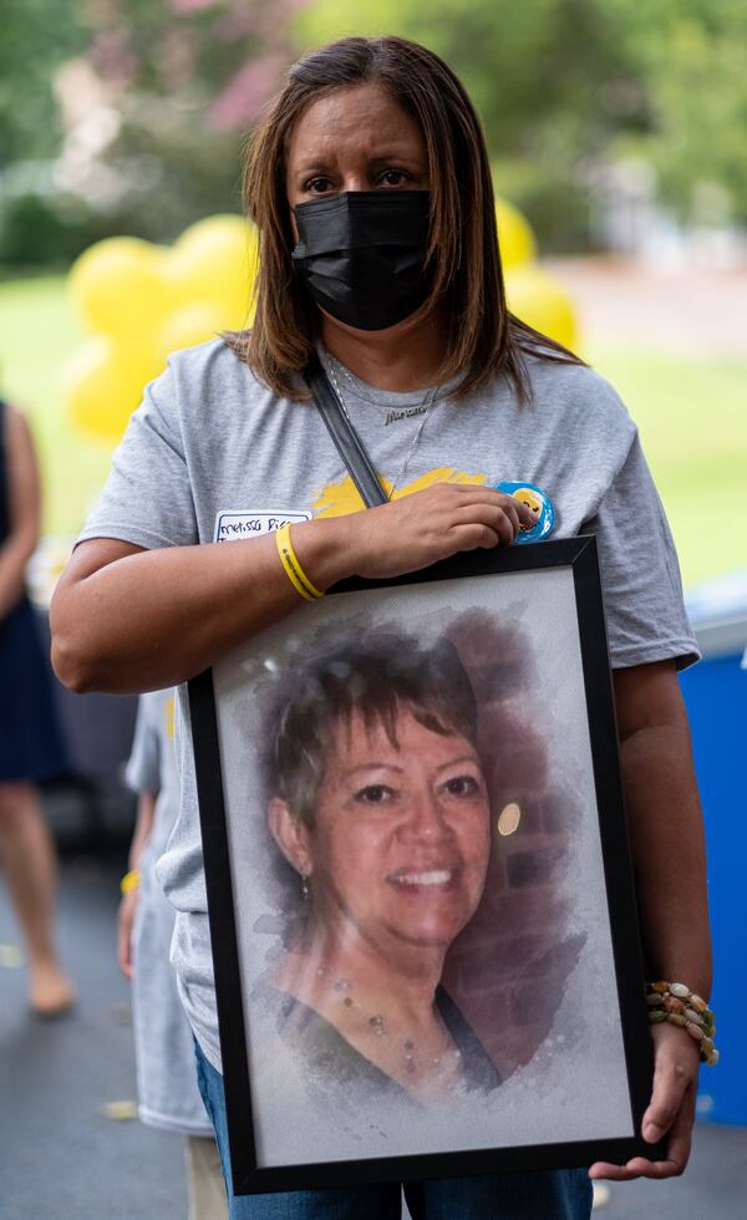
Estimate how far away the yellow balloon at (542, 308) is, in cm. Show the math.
Edges: (505, 275), (579, 331)
Real size ≈ 30.9 cm
Size in the image = √((579 - 505)² + (331 - 275)²) = 93 px
Focal length ≈ 1530 px
Depth = focal length · real size / size in the image = 1530 · 30.9 / 93 = 508.4 cm
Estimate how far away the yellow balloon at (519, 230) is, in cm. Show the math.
Edges: (501, 199), (511, 270)
Real size ≈ 25.2 cm
Size in the image = √((511 - 501)² + (270 - 199)²) = 72 px
Depth = focal length · real size / size in the image = 1530 · 25.2 / 72 = 535.5 cm
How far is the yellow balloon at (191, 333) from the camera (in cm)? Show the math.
Edges: (159, 345), (227, 315)
Real size ≈ 25.3 cm
Size in the image = √((227 - 159)² + (345 - 315)²) = 74 px
Depth = focal length · real size / size in the image = 1530 · 25.3 / 74 = 523.1 cm
